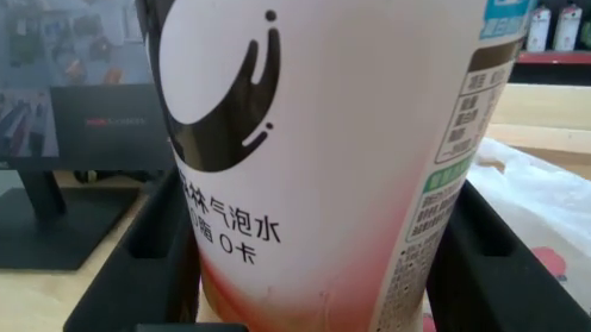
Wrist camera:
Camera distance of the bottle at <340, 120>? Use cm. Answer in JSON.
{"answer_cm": 5.9}
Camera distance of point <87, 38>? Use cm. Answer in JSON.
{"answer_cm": 43.8}
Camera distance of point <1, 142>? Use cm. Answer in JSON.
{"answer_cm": 47.2}
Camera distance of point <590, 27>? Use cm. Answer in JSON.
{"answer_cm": 153.0}
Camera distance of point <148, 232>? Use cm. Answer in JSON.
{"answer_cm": 8.7}
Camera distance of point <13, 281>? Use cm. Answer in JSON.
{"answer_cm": 45.1}
